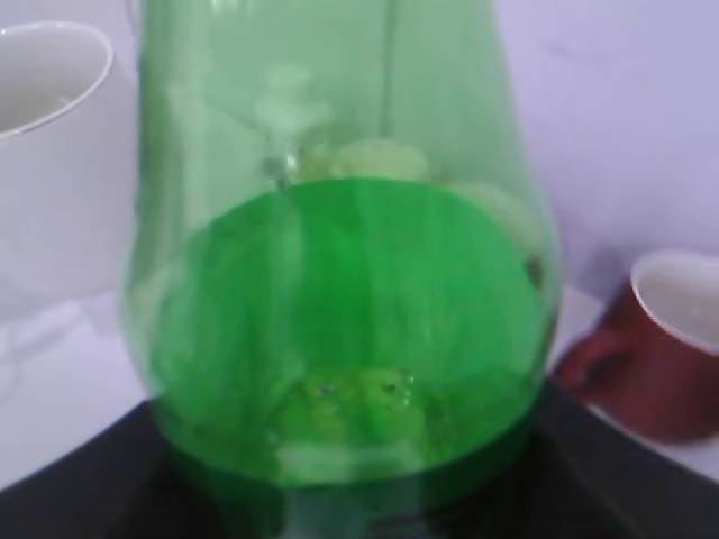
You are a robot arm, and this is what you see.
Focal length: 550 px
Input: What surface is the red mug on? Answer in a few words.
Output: A white surface.
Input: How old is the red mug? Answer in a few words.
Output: Can't tell from the photo.
Input: Can you tell how much farther the camera is from pixel (638, 356) than from pixel (165, 459)?
Output: 235 millimetres
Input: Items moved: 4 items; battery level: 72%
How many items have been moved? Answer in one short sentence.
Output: 4 items have been moved.
Input: Check which of pixel (560, 344) and the red mug located at (663, 349) is farther from the camera.
Output: Pixel (560, 344)
Input: Camera-to-pixel (701, 188) range?
Output: 345 millimetres
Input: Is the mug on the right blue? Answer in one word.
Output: No
